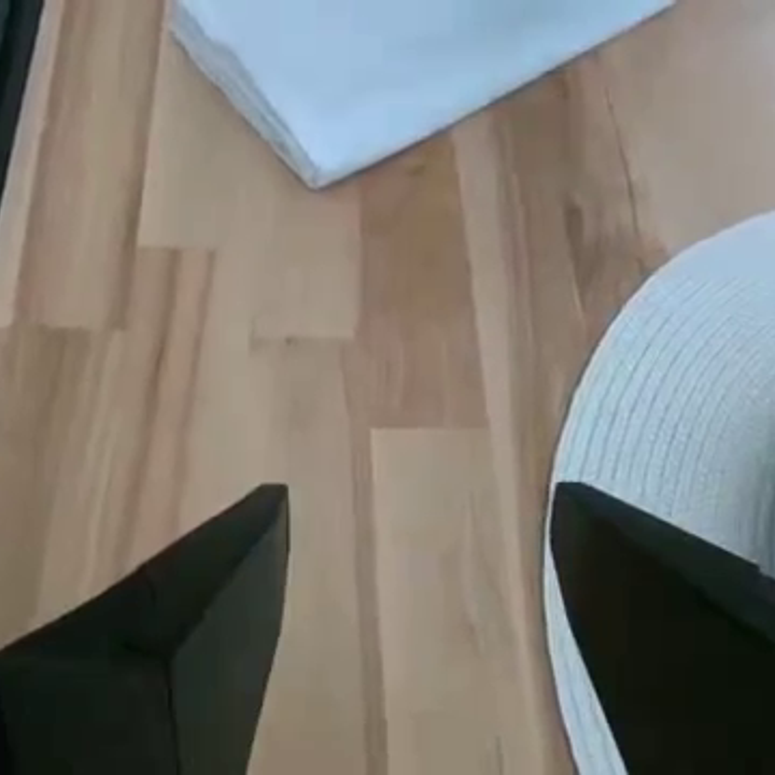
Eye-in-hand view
Ignoring sideways offset, the white napkin at (351, 76) is ahead of the fingertips along the approach axis by 24.6 centimetres.
Before approaching the white napkin at (351, 76), the arm must first move 1.1 centimetres left and 7.8 centimetres up.
